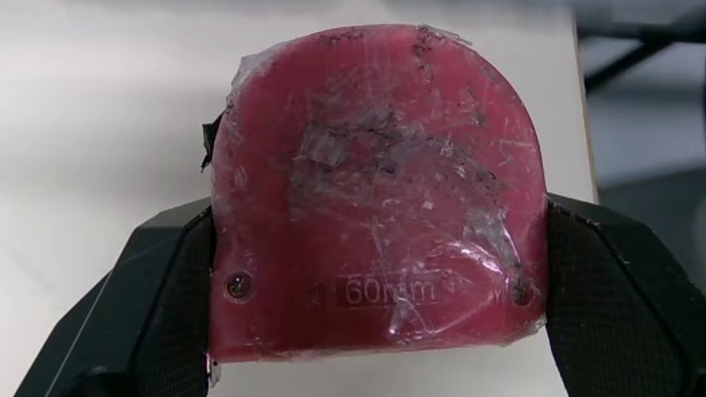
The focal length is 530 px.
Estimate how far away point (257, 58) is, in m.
0.098
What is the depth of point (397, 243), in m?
0.084
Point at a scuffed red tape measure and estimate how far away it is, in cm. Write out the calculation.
Pixel: (381, 190)
Edge pixels: (212, 195), (544, 188)
Size in pixels = sqrt((544 - 212)^2 + (195 - 188)^2) = 332 px
Real size ≈ 5.7 cm
Depth = focal length * real size / size in pixels = 530 * 5.7 / 332 = 9.1 cm
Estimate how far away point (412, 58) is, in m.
0.093
